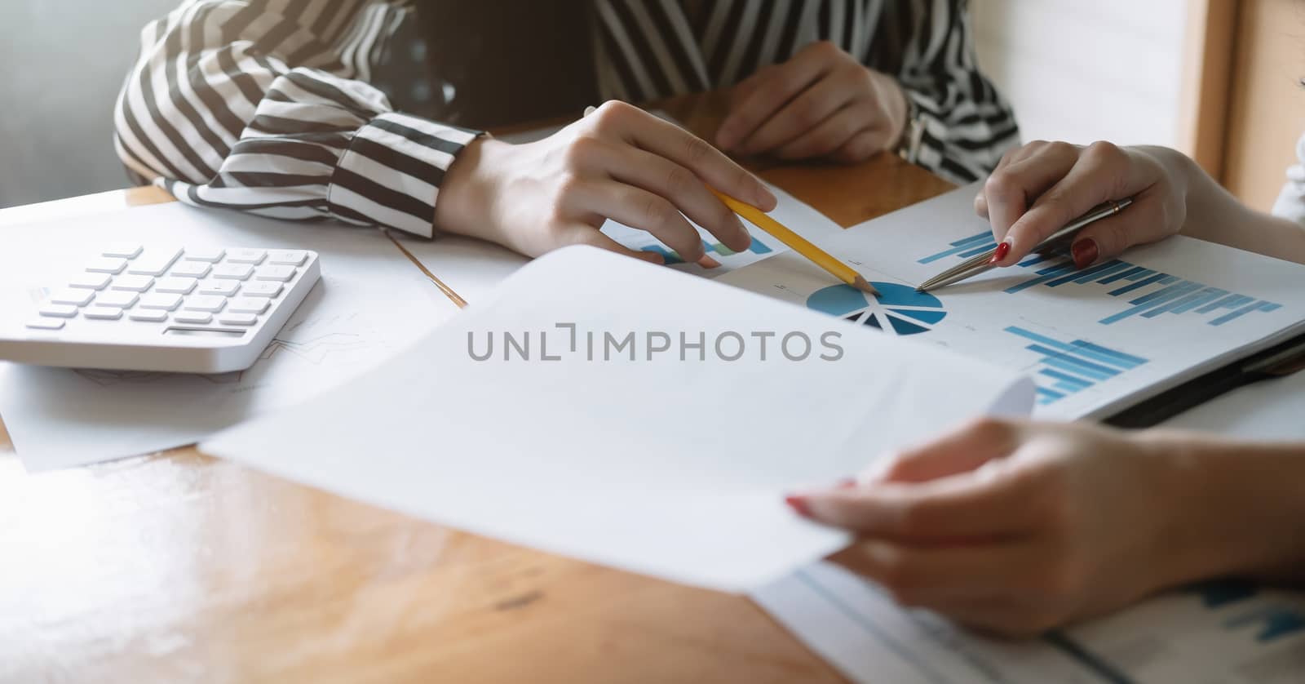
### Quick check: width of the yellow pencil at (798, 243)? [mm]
8 mm

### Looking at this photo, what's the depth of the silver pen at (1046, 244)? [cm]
73.9 cm

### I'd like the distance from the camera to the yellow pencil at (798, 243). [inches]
29.0 in

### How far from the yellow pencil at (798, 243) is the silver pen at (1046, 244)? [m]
0.124 m

